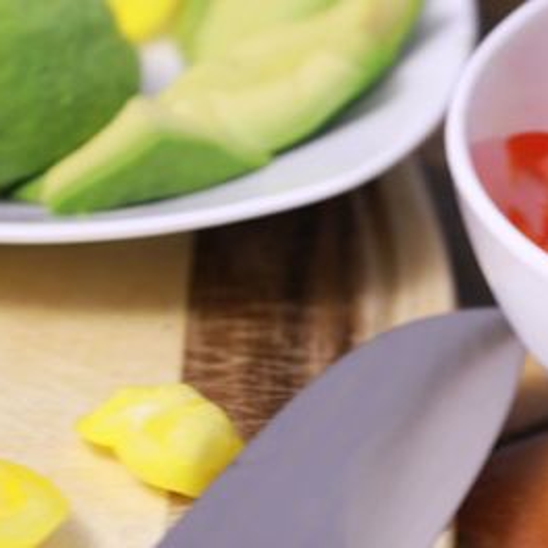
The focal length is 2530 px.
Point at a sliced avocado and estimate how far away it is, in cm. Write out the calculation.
Location: (144, 162)
Endpoints: (28, 192), (264, 154)
Apparent size = √((264 − 28)² + (192 − 154)²) = 239 px
Actual size ≈ 5.9 cm
Distance = focal length × actual size ÷ apparent size = 2530 × 5.9 ÷ 239 = 62.5 cm
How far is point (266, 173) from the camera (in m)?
0.642
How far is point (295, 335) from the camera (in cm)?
61.2
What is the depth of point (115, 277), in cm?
63.1
